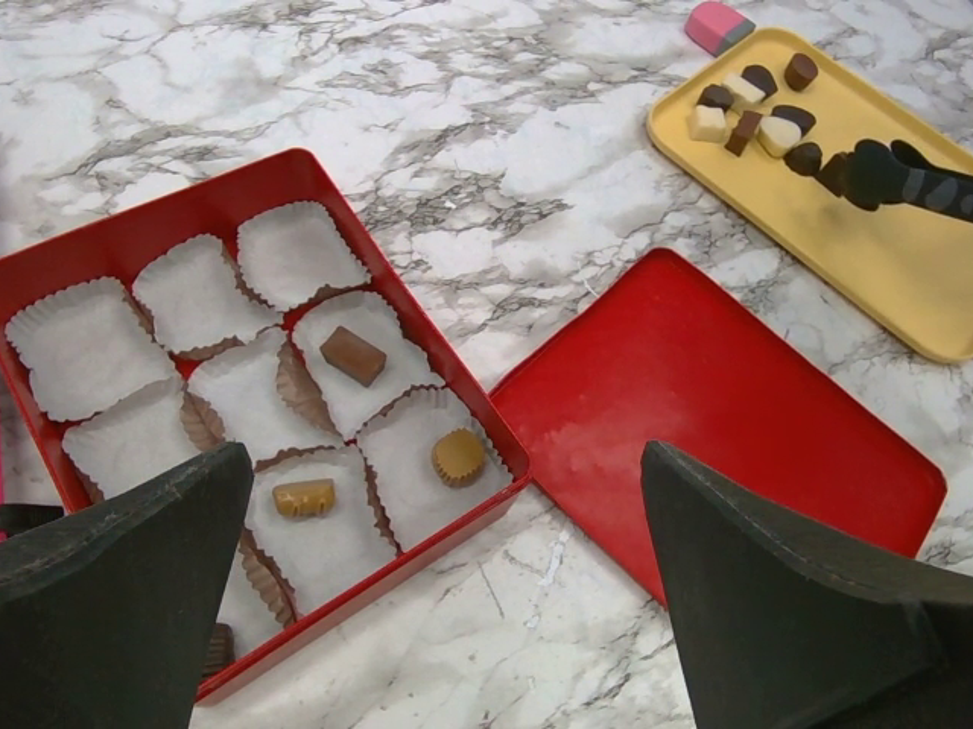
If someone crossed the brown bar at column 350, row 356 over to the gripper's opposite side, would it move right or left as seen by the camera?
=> right
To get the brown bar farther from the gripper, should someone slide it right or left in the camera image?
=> left
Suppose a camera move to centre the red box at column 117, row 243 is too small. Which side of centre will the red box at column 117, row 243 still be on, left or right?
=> left
